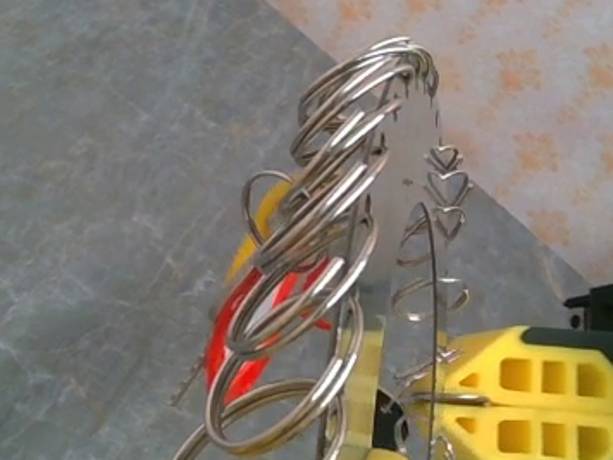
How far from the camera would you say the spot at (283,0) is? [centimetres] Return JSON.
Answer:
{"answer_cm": 88.8}
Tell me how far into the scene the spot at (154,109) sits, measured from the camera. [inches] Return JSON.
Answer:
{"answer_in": 24.3}
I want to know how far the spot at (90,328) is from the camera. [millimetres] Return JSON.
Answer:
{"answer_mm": 454}
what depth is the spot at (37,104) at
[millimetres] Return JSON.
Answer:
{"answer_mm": 565}
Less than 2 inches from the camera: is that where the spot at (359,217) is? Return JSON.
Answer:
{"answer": false}
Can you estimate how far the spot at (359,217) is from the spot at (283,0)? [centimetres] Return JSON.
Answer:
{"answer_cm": 86.0}
